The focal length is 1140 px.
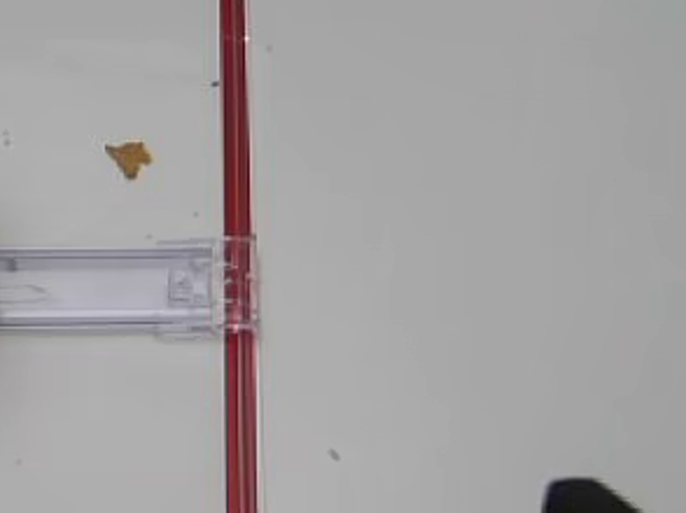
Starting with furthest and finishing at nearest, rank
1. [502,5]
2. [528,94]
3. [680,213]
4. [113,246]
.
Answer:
[502,5], [528,94], [680,213], [113,246]

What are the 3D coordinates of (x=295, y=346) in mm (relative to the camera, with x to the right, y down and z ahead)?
(-17, 31, 395)

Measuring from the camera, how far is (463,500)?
36.6 cm

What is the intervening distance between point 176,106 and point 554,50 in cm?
16.0

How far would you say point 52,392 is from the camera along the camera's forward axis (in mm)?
376

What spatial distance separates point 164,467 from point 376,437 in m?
0.070

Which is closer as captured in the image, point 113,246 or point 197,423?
point 197,423

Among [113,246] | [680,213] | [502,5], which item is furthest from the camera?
[502,5]

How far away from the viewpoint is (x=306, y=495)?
362 mm

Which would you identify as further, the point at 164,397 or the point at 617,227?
the point at 617,227

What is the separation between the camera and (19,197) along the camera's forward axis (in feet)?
1.392

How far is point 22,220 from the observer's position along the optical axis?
1.370 feet

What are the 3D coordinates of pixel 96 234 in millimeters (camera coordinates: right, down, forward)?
(-91, -8, 417)

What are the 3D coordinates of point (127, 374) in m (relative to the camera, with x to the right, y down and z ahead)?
(-0.073, 0.040, 0.383)

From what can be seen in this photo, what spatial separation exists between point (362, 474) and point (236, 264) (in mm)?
92

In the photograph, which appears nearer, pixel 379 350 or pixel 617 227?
pixel 379 350

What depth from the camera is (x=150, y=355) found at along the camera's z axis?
0.388m

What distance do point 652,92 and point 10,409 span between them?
0.929 ft

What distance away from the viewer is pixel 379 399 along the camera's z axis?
385 mm

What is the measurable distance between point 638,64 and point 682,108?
28mm

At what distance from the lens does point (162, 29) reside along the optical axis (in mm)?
484

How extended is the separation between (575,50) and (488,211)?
9.7 cm

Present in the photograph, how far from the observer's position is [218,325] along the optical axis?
1.302ft
